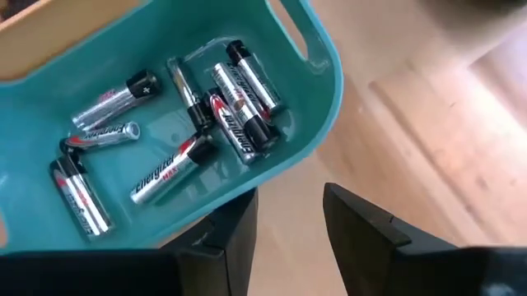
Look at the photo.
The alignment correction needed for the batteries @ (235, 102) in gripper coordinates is 2.7 centimetres to the left and 3.1 centimetres up.
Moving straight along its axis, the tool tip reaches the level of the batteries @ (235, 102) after 3.8 centimetres.
